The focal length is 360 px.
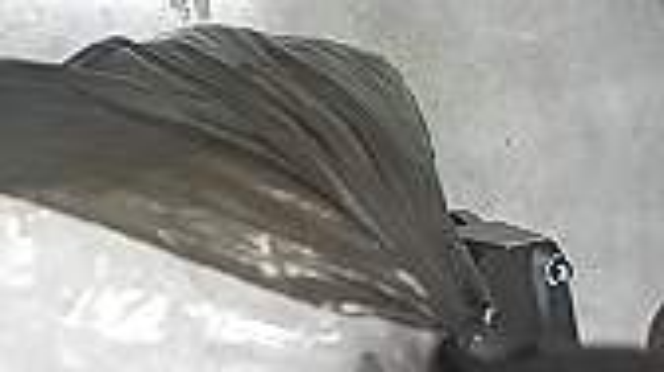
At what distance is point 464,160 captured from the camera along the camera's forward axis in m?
0.97

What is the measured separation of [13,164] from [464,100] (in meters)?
1.00

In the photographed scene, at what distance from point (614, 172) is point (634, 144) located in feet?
0.72

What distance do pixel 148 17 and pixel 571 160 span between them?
133.4 centimetres

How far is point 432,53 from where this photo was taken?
90.6cm

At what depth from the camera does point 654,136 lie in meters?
1.62

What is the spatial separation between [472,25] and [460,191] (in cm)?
45.7

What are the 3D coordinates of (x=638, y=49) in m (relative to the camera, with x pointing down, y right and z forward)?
(-0.583, 1.305, 1.525)

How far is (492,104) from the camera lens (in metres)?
1.03

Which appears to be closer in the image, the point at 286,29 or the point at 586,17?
the point at 286,29

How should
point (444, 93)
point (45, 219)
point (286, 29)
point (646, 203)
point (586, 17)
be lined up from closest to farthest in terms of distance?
point (45, 219), point (286, 29), point (444, 93), point (586, 17), point (646, 203)

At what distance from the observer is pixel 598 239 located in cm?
136.8

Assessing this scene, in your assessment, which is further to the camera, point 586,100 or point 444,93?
point 586,100

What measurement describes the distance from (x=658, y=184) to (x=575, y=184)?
0.74 m

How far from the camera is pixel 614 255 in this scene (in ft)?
4.70

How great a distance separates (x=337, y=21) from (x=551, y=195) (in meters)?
0.92

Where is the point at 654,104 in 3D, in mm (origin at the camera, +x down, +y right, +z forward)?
(-368, 1457, 1619)

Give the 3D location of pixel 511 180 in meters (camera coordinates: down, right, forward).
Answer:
(-0.018, 0.543, 1.081)

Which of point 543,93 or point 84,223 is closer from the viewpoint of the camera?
point 84,223

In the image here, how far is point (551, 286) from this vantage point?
633 mm

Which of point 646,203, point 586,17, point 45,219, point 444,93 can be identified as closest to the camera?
point 45,219

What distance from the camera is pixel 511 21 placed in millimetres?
1074

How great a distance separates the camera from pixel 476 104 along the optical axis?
39.17 inches
